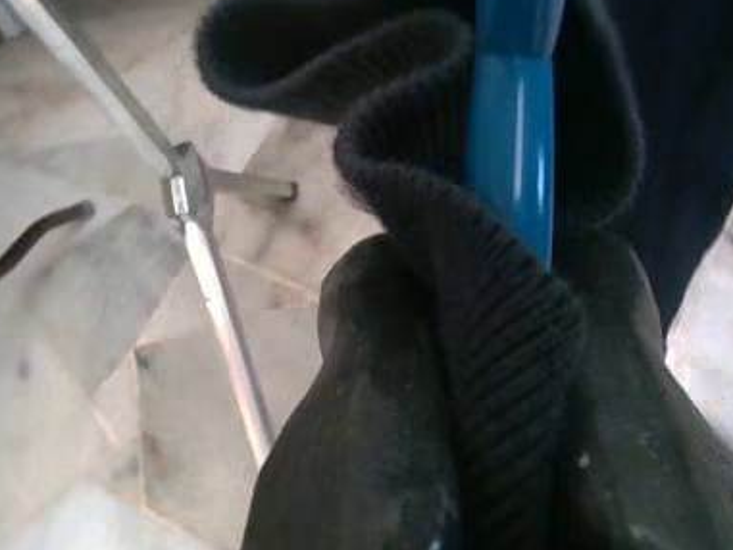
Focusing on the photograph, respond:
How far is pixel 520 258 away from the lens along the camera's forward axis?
0.199 feet

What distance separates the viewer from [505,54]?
6.9cm

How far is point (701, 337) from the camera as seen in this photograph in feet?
2.687

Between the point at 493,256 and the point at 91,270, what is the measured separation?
3.359 ft

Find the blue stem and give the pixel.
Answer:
[518,131]

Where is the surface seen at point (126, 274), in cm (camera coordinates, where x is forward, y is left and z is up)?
(100.2, 30.5, 0.1)

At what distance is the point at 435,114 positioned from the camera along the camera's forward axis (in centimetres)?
7.4

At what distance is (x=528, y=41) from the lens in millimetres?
67

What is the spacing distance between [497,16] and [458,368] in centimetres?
3.1

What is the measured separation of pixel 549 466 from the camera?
0.058m

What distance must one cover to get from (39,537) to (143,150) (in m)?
0.463

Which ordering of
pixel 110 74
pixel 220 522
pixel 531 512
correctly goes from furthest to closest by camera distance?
pixel 220 522, pixel 110 74, pixel 531 512

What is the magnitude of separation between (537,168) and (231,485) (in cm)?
80.1

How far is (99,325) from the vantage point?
96.4 cm

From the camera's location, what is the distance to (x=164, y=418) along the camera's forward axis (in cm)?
88.0

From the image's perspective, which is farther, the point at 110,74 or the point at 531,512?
the point at 110,74

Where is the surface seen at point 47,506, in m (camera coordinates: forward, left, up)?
(0.850, 0.340, -0.248)

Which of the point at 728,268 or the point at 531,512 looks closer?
the point at 531,512
